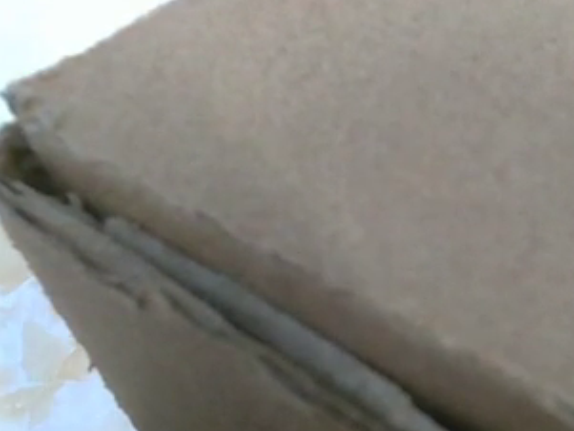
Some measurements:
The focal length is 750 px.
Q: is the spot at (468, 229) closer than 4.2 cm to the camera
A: no
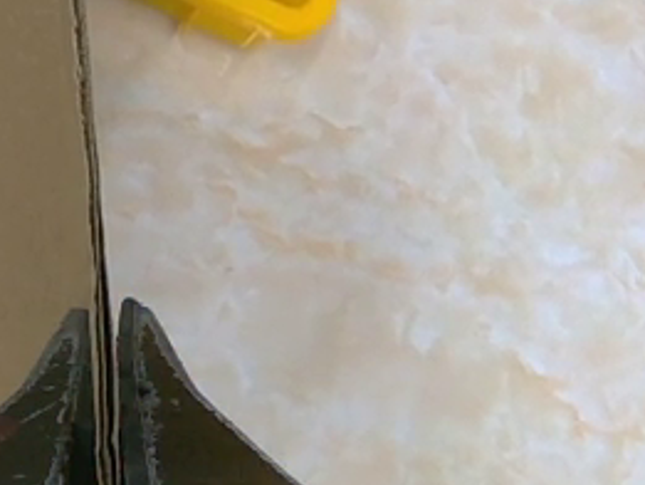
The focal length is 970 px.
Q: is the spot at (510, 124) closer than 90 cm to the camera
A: yes
